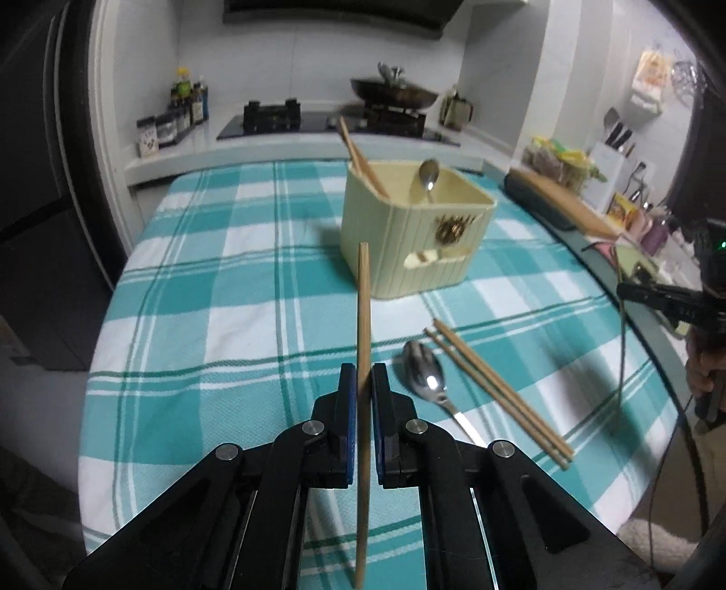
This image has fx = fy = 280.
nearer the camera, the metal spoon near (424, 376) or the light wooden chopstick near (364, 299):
light wooden chopstick
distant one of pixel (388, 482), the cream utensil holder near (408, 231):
cream utensil holder near (408, 231)
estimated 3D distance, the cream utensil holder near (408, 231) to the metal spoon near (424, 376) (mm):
138
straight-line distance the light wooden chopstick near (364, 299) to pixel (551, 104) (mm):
1172
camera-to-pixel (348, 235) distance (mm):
345
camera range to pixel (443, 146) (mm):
739
